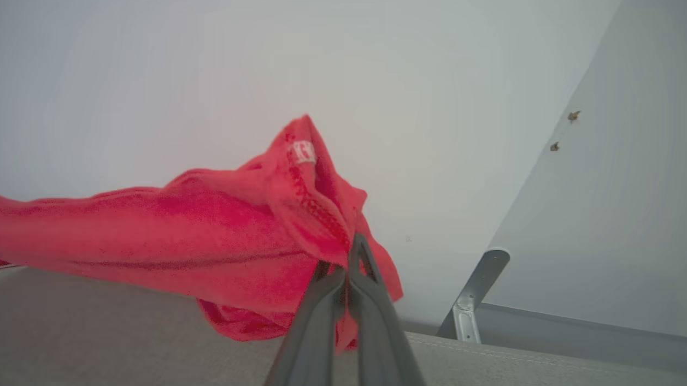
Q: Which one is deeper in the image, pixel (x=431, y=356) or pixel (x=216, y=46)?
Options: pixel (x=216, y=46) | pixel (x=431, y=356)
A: pixel (x=216, y=46)
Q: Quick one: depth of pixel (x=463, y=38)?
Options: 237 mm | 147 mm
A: 237 mm
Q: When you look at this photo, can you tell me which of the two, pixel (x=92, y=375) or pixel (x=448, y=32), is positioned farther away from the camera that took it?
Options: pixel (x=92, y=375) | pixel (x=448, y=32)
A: pixel (x=448, y=32)
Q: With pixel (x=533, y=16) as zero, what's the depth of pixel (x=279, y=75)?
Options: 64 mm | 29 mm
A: 64 mm
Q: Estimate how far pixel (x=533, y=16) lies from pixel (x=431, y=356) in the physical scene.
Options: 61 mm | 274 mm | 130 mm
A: 274 mm
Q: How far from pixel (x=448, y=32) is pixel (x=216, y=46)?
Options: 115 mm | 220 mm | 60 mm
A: 220 mm
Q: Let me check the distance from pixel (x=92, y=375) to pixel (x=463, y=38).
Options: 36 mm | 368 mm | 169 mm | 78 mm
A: 368 mm
